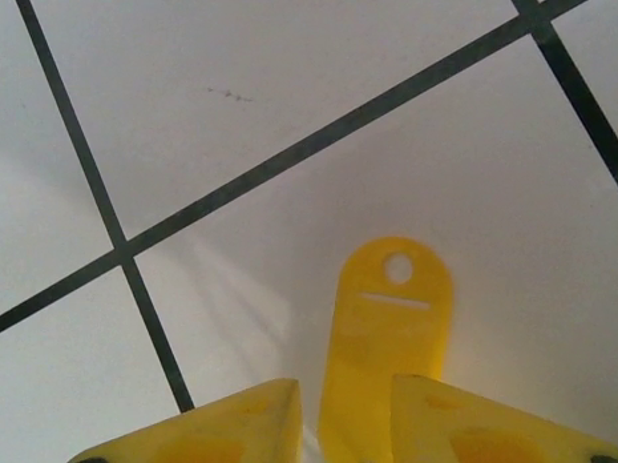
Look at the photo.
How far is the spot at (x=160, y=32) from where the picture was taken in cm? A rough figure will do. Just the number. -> 12
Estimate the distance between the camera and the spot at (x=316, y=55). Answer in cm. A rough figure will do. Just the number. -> 11
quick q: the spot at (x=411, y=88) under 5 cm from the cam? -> No
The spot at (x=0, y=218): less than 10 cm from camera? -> No
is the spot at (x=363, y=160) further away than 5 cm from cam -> Yes
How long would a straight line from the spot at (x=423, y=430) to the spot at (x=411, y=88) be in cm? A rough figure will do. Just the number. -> 6
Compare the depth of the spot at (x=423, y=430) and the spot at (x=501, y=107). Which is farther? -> spot at (x=501, y=107)
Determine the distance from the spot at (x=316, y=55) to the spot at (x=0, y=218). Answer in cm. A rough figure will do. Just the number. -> 9
